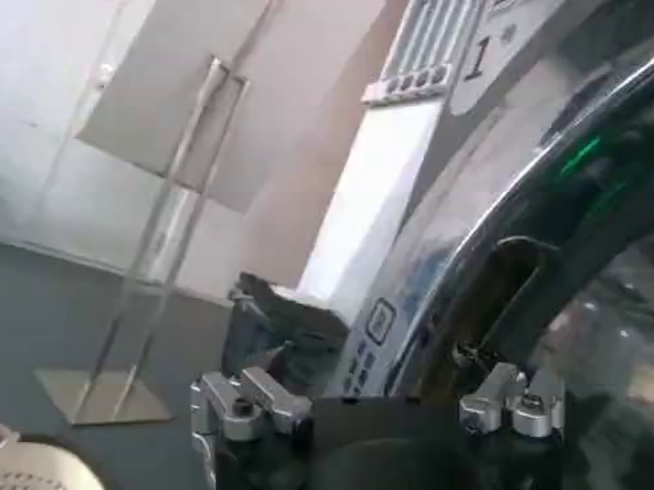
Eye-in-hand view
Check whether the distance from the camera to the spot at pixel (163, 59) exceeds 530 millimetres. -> yes
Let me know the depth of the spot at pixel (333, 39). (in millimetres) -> approximately 1626 millimetres
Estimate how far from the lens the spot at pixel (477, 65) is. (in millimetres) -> approximately 310 millimetres
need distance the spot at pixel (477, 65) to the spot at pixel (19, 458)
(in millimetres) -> approximately 739 millimetres
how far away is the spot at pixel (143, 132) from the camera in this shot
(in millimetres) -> approximately 1312 millimetres
